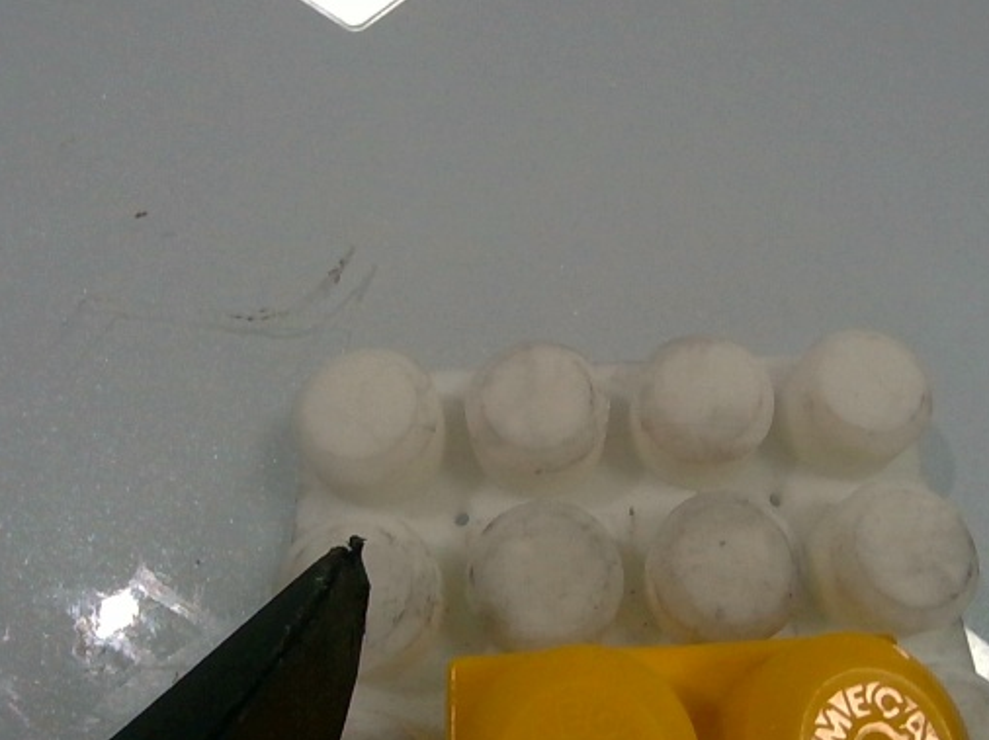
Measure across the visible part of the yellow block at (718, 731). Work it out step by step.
Physical span ≈ 5.8 cm
Endpoints: (448, 731), (964, 731)
Apparent span = 964 - 448 = 516 px
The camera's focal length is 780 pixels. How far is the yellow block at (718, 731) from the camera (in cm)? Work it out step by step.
Distance from the camera = focal length · physical span / apparent span = 780 · 5.8 / 516 = 8.8 cm
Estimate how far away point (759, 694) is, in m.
0.092
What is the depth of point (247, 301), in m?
0.175
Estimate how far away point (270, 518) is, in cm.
15.3
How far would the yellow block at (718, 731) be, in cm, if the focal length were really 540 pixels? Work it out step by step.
Distance from the camera = focal length · physical span / apparent span = 540 · 5.8 / 516 = 6.1 cm
